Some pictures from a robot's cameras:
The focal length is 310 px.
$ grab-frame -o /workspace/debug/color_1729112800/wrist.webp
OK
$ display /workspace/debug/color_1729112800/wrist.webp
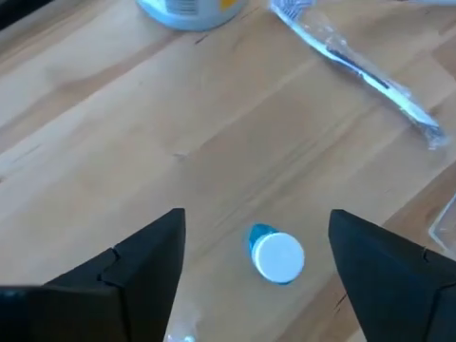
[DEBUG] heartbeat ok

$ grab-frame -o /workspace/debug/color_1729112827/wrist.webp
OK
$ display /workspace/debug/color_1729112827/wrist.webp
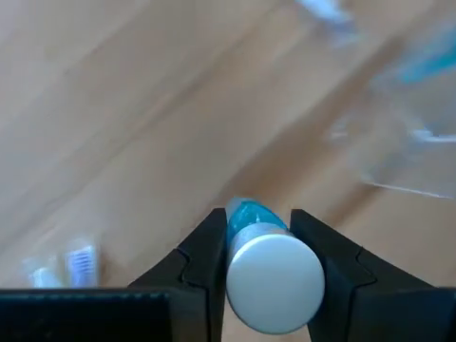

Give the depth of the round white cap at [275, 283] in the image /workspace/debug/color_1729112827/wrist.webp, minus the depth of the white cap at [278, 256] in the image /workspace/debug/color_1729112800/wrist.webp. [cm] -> -7.4 centimeters.
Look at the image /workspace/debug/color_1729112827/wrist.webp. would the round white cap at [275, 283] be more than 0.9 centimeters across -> Yes.
